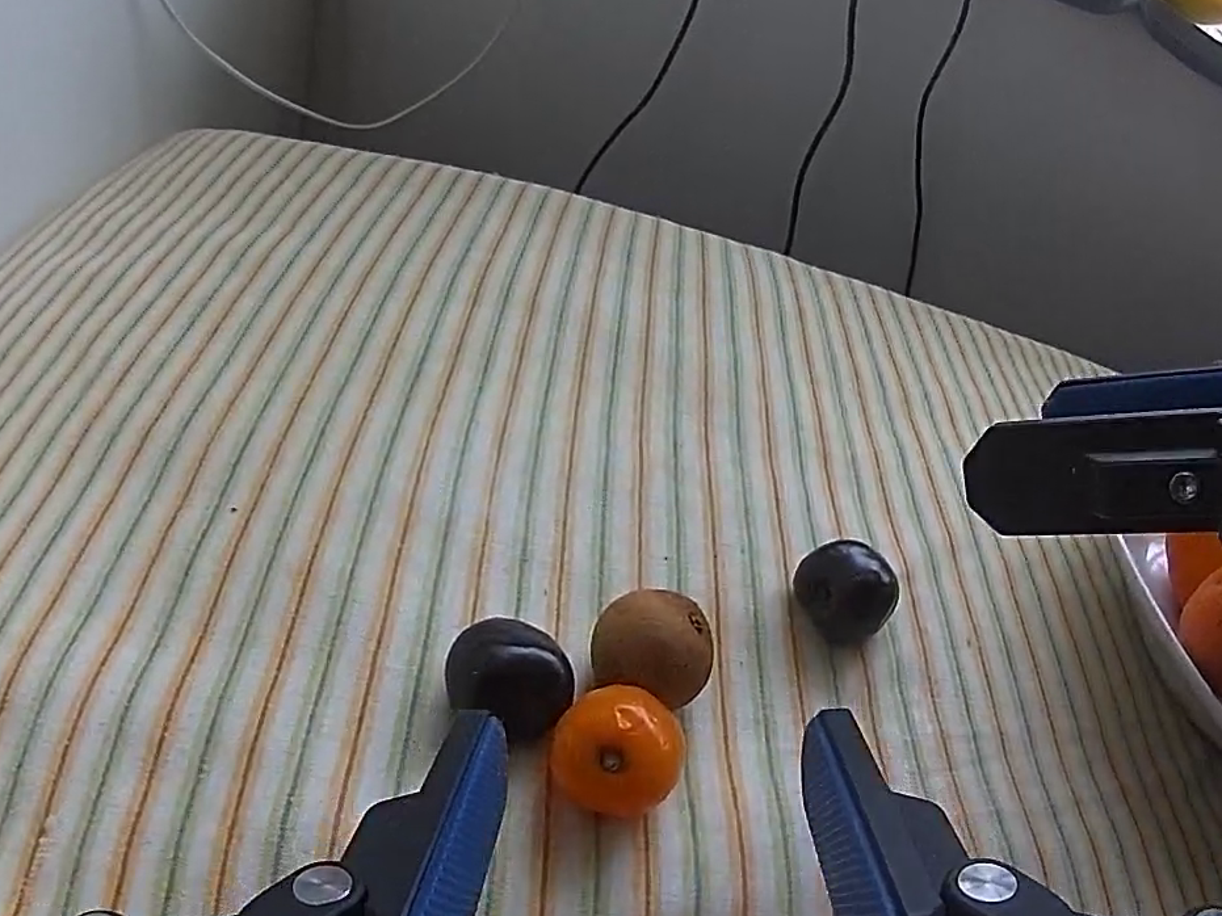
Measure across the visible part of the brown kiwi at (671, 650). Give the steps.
Real size ≈ 2.5 cm
Endpoints: (593, 626), (715, 664)
Size in the image = √((715 − 593)² + (664 − 626)²) = 128 px
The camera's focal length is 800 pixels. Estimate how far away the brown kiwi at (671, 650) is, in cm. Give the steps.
Depth = focal length × real size ÷ size in the image = 800 × 2.5 ÷ 128 = 15.6 cm
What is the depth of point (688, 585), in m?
0.194
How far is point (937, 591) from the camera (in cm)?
21.5
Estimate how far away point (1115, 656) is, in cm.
21.6
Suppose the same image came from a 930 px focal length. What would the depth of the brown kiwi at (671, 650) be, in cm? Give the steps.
Depth = focal length × real size ÷ size in the image = 930 × 2.5 ÷ 128 = 18.2 cm
